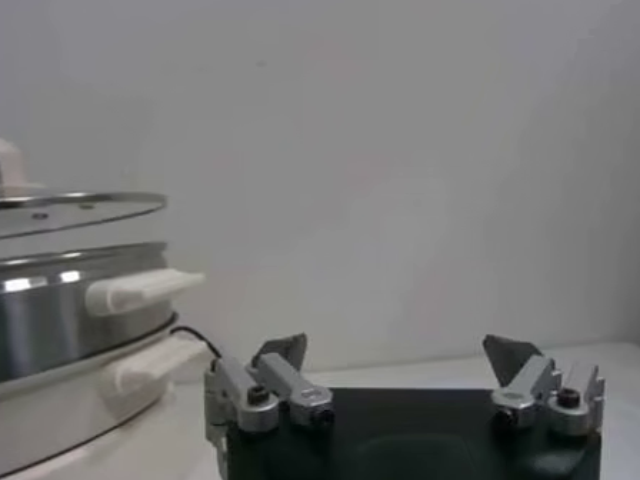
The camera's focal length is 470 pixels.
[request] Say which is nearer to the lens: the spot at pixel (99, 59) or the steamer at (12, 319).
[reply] The steamer at (12, 319)
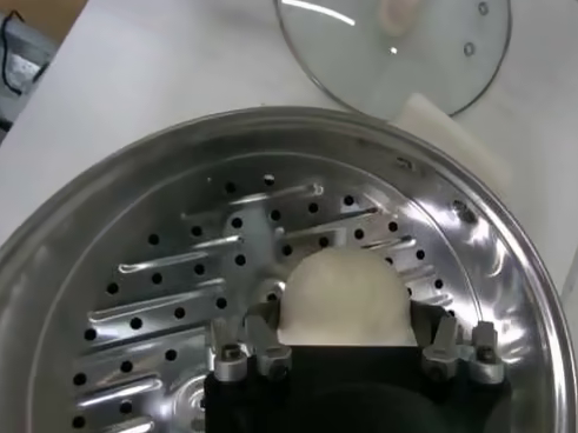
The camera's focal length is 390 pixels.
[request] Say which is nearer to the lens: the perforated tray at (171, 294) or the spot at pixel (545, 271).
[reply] The spot at pixel (545, 271)
